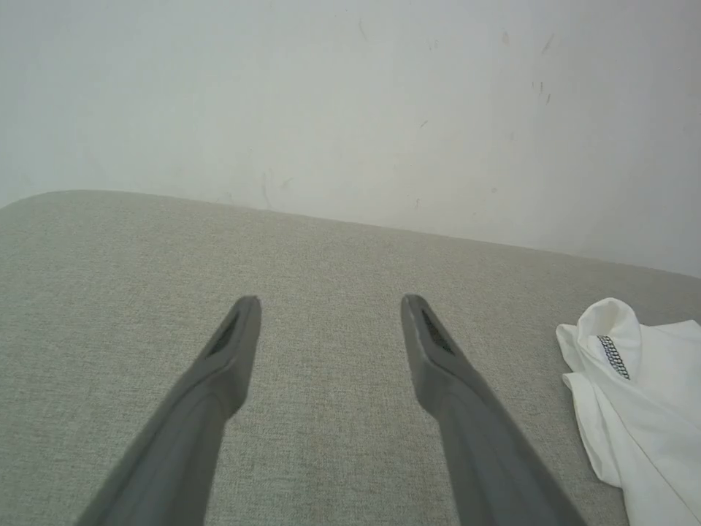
<question>How far is the point at (612, 350) from where the picture was taken?</question>
<answer>0.270 m</answer>
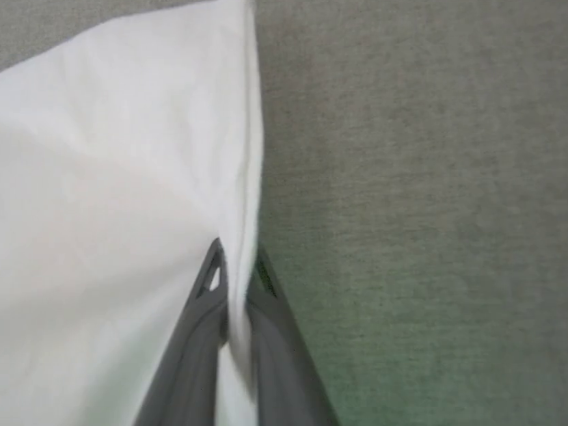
<question>How far is the point at (342, 220) from where the picture was taken?</question>
<answer>0.101 m</answer>
